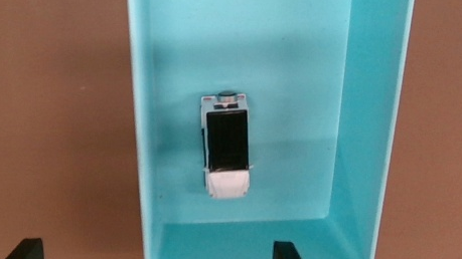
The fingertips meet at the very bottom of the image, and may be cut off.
gripper-frame offset to the turquoise bin located at (307, 37): 15 centimeters right, 11 centimeters up, 28 centimeters forward
